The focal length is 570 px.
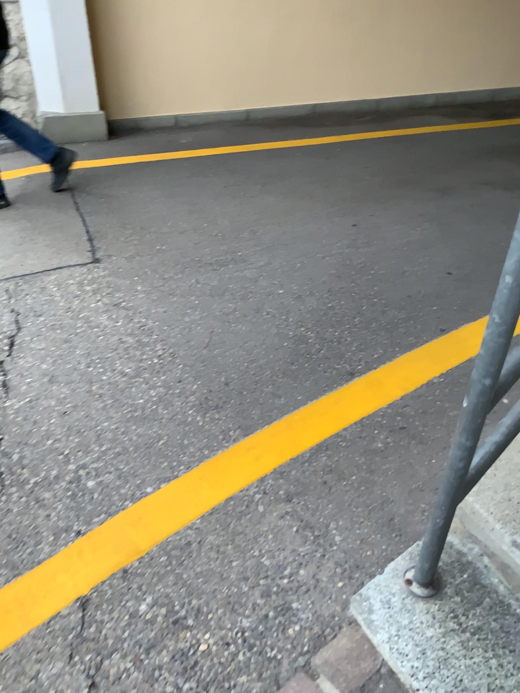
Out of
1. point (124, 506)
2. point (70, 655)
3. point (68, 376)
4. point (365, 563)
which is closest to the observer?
point (70, 655)

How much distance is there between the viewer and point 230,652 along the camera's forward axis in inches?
50.0

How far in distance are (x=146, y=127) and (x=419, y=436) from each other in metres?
3.90

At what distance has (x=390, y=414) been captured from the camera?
1896 millimetres

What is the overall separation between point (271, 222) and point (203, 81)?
2.27 m

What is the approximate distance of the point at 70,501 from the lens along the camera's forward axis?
162 centimetres

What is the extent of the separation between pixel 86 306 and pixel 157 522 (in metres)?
1.22

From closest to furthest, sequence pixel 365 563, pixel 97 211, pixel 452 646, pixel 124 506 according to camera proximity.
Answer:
pixel 452 646
pixel 365 563
pixel 124 506
pixel 97 211

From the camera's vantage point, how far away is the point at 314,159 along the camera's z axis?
167 inches

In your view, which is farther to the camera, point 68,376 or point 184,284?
point 184,284

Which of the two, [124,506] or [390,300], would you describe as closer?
[124,506]

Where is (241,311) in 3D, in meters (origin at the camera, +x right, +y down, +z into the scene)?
(-0.08, -0.12, 2.43)

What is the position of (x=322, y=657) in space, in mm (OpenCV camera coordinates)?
(138, 693, 1243)

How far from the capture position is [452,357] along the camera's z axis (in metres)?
2.13

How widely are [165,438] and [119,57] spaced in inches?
150

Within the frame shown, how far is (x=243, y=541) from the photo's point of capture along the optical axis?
1496 millimetres

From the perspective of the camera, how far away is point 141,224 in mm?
3203

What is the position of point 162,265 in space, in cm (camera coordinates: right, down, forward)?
(-47, -36, 279)

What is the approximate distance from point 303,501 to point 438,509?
0.52 meters

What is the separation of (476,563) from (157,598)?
754 mm

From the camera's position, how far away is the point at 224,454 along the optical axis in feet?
5.74

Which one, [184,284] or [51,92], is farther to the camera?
[51,92]

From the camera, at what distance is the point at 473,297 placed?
2.53m
